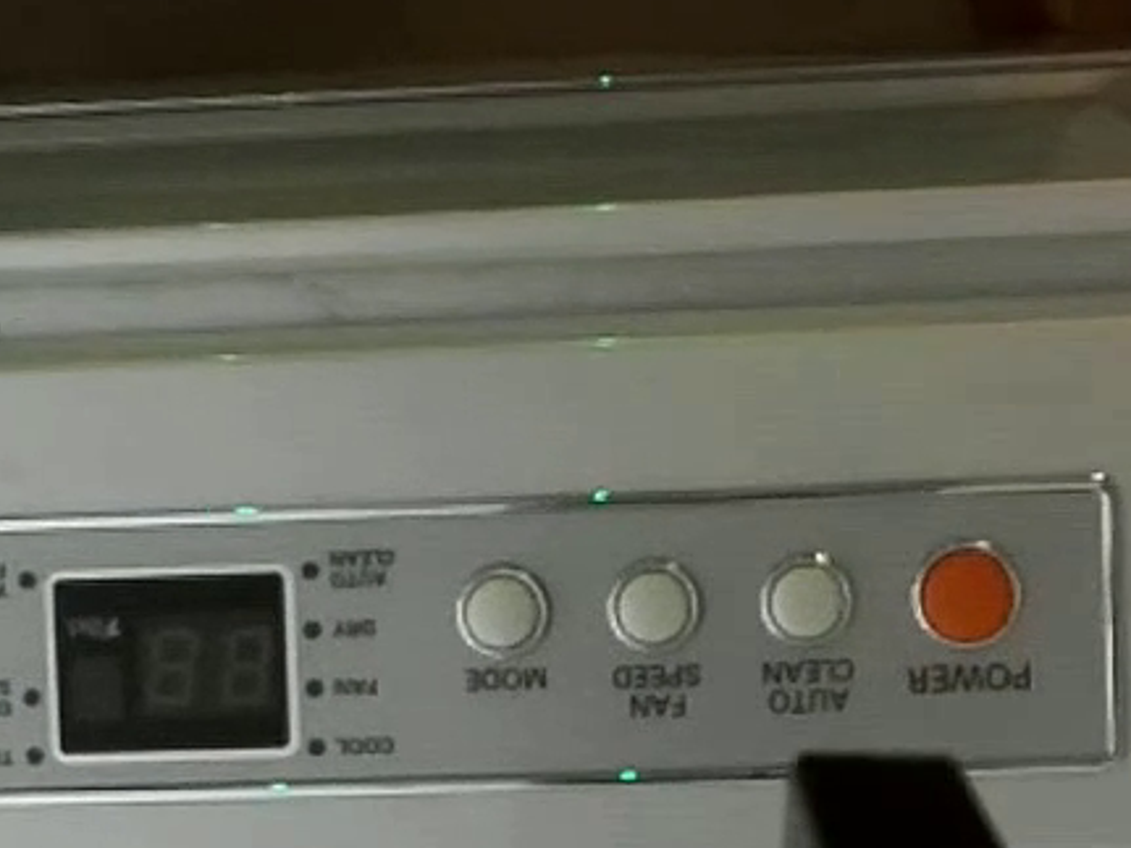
> Could you check if the dark display at [171, 641] is to the left or right of the orange button at [964, 594] in this image?
Left.
> Quick check: is the dark display at [171, 641] less than 64 mm wide?
Yep.
